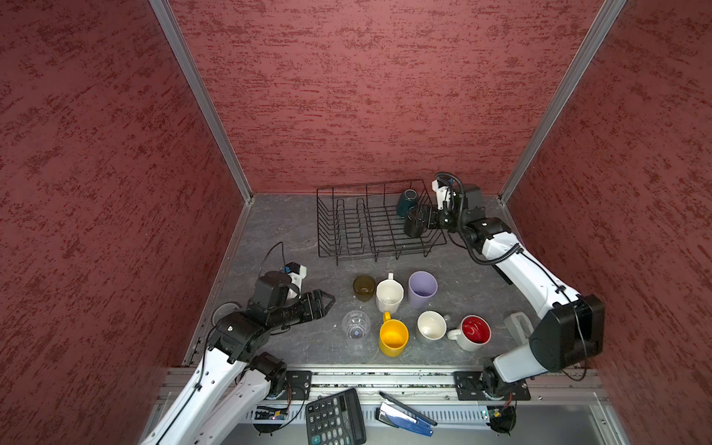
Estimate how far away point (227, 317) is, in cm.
50.1
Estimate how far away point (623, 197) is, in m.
0.703
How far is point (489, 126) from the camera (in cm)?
100.6
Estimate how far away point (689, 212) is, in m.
0.559
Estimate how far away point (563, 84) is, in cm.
87.6
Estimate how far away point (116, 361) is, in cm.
60.8
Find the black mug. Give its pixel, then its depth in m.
(416, 230), 1.057 m
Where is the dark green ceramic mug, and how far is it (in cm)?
(409, 198), 105.0 cm
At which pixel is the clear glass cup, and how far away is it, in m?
(356, 324), 0.857 m
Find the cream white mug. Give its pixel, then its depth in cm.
(431, 324), 82.2 cm
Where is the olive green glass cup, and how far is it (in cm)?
(364, 288), 93.0 cm
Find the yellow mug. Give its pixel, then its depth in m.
(394, 334), 0.833 m
